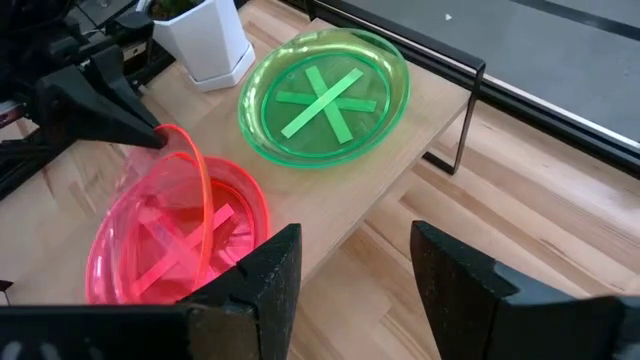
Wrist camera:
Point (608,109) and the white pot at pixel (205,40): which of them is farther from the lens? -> Point (608,109).
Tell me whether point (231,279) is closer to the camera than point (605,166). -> Yep.
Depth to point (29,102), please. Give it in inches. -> About 8.3 inches.
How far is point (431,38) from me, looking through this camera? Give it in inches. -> About 10.7 inches.
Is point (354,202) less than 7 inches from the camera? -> Nope.
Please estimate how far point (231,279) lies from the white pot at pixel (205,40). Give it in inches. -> About 19.5 inches.
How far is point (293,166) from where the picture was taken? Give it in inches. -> About 10.5 inches.
